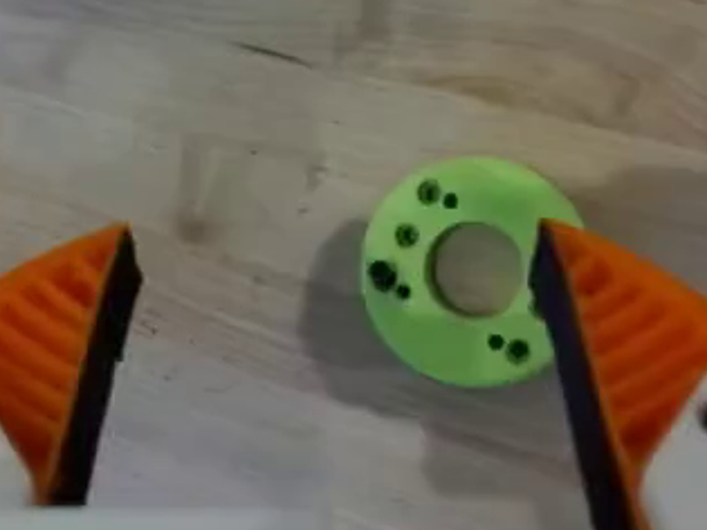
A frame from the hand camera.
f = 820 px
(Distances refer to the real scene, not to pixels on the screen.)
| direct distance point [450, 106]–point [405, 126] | 2.0 cm |
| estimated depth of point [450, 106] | 34.0 cm |
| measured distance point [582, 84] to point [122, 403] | 24.2 cm |
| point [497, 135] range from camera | 33.7 cm |
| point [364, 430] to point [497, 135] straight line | 13.4 cm |
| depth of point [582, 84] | 32.9 cm |
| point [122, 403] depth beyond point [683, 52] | 5.1 cm |
